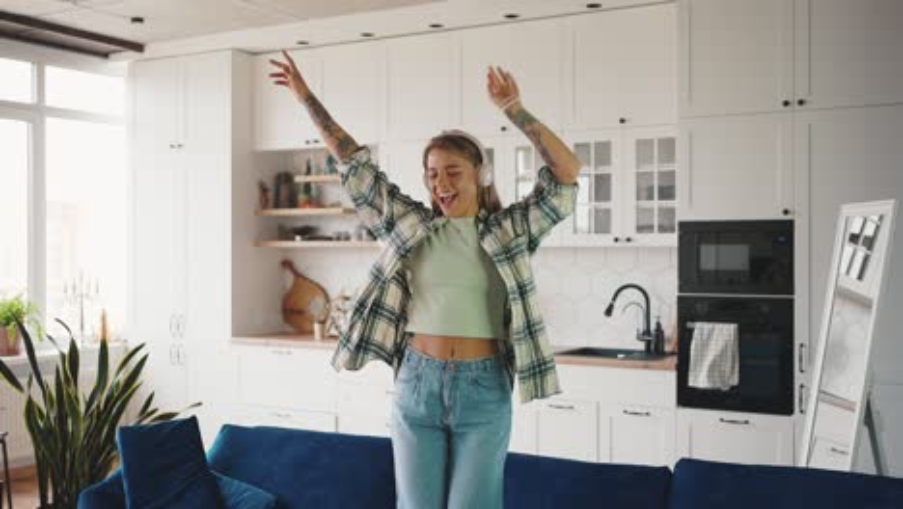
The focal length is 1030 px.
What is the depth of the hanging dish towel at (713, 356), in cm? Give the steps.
Opposite edges: (713, 322), (713, 390)
True size ≈ 31.6 cm
Apparent size = 390 - 322 = 68 px
Depth = focal length × true size / apparent size = 1030 × 31.6 / 68 = 478.6 cm
